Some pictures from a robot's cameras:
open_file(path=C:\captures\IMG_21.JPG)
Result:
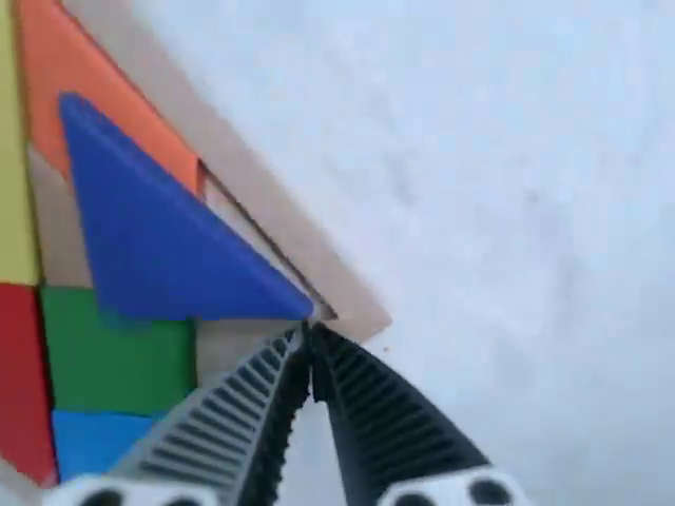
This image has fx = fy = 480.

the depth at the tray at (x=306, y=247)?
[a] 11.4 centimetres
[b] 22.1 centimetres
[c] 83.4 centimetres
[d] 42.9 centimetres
[a] 11.4 centimetres
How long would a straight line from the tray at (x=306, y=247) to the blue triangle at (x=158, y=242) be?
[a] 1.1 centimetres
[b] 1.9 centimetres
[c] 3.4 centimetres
[c] 3.4 centimetres
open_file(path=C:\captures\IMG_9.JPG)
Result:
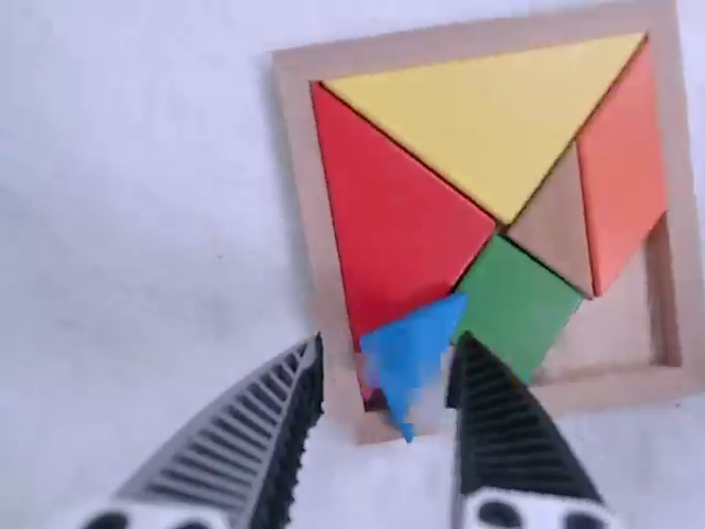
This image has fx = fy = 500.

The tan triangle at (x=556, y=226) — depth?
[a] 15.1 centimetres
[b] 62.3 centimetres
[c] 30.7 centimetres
[a] 15.1 centimetres
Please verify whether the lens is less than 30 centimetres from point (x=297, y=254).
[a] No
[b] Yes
[b] Yes
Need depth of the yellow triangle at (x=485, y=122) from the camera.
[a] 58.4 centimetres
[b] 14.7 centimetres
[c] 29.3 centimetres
[b] 14.7 centimetres
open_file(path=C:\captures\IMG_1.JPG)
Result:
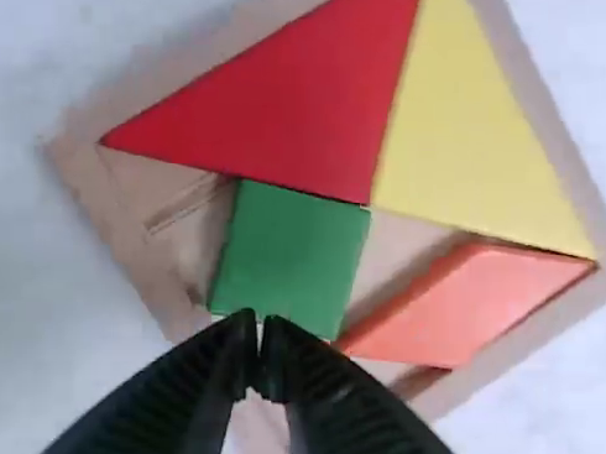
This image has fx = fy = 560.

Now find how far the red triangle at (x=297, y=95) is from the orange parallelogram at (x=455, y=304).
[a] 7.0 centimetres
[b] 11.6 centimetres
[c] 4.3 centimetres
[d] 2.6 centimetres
[a] 7.0 centimetres
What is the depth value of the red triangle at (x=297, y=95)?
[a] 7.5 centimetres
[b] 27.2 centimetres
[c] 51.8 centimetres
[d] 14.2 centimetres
[d] 14.2 centimetres
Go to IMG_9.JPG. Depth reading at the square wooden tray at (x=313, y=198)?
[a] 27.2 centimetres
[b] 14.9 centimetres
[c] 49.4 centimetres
[b] 14.9 centimetres
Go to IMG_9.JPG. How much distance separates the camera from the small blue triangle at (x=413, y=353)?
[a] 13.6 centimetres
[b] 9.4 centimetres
[a] 13.6 centimetres
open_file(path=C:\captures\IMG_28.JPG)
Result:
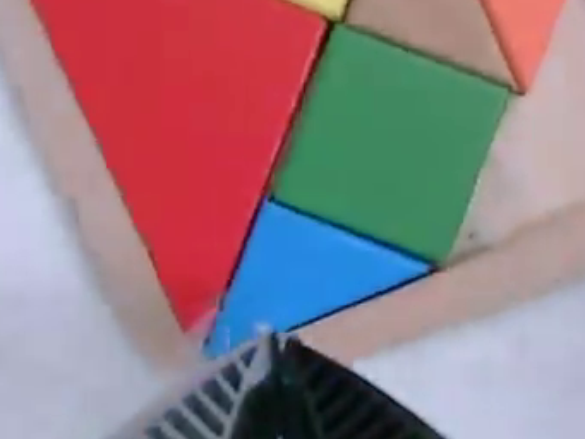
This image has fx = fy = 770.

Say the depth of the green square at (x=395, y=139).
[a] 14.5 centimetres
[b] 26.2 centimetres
[a] 14.5 centimetres
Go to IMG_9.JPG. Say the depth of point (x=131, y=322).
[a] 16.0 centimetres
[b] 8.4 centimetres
[a] 16.0 centimetres
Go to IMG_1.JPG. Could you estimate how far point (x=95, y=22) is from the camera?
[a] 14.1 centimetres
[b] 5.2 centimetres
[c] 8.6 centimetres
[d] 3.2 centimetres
[a] 14.1 centimetres
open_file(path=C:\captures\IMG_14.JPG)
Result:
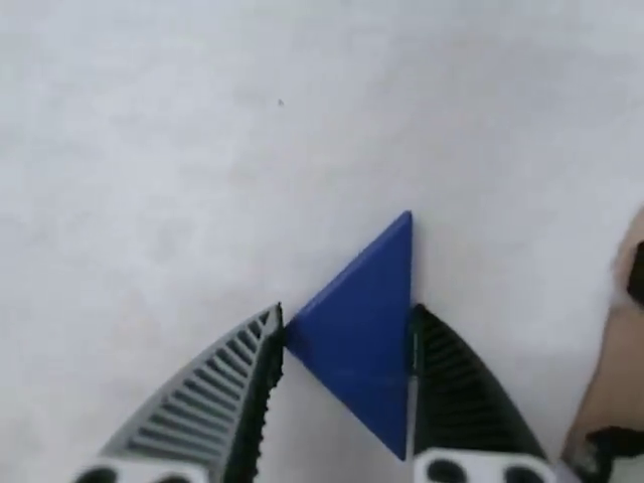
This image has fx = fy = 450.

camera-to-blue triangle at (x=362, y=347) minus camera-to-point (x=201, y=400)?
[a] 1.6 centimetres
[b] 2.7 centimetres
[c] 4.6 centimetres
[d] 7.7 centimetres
[b] 2.7 centimetres
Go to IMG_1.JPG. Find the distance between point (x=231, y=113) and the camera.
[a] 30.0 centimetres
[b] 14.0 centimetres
[b] 14.0 centimetres
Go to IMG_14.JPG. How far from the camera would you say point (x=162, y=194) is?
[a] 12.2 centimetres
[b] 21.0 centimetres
[a] 12.2 centimetres
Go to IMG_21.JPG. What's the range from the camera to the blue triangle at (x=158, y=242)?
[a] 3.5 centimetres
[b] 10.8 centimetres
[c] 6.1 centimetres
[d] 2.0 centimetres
[b] 10.8 centimetres
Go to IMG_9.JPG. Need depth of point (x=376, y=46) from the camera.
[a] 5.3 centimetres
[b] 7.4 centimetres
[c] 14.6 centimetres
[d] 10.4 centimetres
[c] 14.6 centimetres
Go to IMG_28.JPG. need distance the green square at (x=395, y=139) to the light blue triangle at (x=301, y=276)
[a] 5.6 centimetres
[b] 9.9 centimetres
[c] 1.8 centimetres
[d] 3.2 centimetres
[d] 3.2 centimetres
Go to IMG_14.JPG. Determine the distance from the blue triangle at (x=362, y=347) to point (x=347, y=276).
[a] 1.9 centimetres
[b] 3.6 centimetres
[a] 1.9 centimetres
